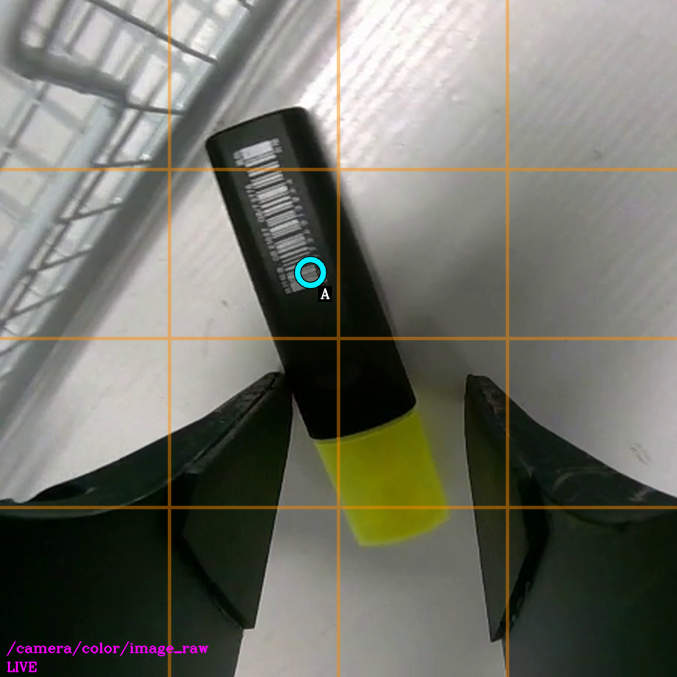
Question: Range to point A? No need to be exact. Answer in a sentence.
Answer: The camera is separated from point A by 0.13 metres.

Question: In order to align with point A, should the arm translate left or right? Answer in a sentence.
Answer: With the gripper as reference, point A sits to the left.

